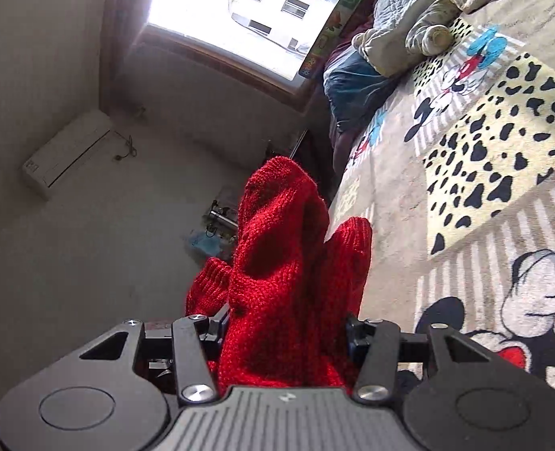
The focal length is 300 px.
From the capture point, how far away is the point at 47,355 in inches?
48.34

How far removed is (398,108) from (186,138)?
1.95 meters

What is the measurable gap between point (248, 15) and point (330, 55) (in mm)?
599

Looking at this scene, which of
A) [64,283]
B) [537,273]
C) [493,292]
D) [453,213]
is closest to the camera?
[537,273]

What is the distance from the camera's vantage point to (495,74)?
369 millimetres

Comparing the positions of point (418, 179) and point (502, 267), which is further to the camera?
point (418, 179)

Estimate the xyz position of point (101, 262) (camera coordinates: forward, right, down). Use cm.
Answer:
(165.7, -112.4, 22.7)

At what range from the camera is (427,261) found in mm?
372

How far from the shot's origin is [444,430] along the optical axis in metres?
0.04

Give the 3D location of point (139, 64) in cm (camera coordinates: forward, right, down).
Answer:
(196.2, -111.7, -130.7)

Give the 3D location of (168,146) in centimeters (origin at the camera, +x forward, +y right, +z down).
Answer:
(229.5, -90.5, -65.6)

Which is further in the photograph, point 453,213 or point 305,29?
point 305,29

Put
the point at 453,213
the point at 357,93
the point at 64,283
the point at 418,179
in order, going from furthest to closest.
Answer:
the point at 64,283
the point at 357,93
the point at 418,179
the point at 453,213

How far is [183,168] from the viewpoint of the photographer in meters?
2.24

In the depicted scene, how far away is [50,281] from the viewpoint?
1.45 meters

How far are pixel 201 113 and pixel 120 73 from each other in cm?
88.1

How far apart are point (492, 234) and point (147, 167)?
7.520ft

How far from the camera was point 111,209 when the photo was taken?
1.86 m

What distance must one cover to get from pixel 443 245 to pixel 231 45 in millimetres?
1956

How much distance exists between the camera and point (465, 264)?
29.3 centimetres

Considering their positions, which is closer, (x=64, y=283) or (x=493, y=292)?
(x=493, y=292)

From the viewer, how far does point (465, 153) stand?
15.48 inches

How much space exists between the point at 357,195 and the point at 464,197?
49.3cm
